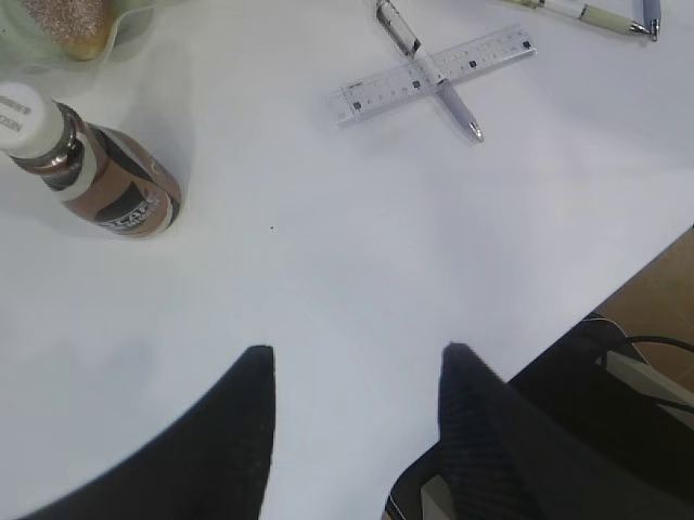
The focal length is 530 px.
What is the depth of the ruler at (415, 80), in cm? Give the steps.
Actual size ≈ 16.8 cm
Endpoints: (332, 110), (530, 40)
Size in the image = √((530 − 332)² + (110 − 40)²) = 210 px
Distance from the camera = focal length × actual size / size in the image = 530 × 16.8 / 210 = 42.4 cm
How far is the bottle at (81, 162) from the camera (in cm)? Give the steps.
Actual size ≈ 4.6 cm
Endpoints: (62, 201), (100, 127)
Size in the image = √((100 − 62)² + (201 − 127)²) = 83 px
Distance from the camera = focal length × actual size / size in the image = 530 × 4.6 / 83 = 29.4 cm
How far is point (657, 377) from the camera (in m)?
0.818
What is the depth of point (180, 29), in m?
0.423
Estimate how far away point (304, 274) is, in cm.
39.1
